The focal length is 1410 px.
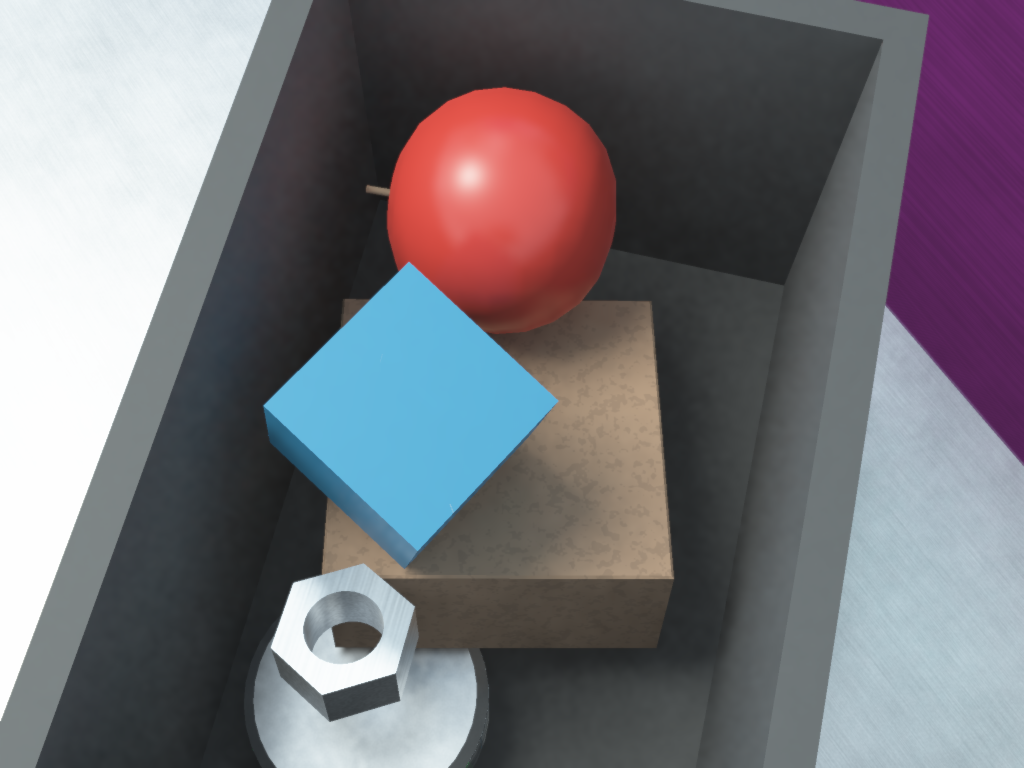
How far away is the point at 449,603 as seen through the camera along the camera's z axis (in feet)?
1.503

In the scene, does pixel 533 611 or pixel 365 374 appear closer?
pixel 365 374

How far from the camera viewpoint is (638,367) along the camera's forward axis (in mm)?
490

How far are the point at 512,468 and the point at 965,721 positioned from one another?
0.201 m

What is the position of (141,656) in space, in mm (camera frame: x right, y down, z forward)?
(-109, 80, 412)

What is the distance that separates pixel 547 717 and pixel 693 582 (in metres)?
0.076

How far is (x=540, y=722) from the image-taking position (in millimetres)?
517

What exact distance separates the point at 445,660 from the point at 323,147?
0.603 feet

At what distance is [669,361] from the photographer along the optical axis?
0.573 m

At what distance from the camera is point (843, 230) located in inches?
16.81

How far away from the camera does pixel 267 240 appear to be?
44.7 centimetres

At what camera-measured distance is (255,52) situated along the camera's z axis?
0.430 meters

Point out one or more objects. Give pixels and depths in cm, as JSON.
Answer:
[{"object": "nut", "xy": [330, 609], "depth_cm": 43.7}]

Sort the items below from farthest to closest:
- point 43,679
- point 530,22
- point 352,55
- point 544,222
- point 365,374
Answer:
point 352,55 → point 530,22 → point 544,222 → point 365,374 → point 43,679

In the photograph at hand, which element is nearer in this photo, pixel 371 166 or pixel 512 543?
pixel 512 543

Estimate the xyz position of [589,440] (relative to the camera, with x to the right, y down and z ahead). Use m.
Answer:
(0.026, 0.019, 0.473)

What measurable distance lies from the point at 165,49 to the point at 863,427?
1.287 feet

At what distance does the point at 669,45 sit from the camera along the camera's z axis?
461mm
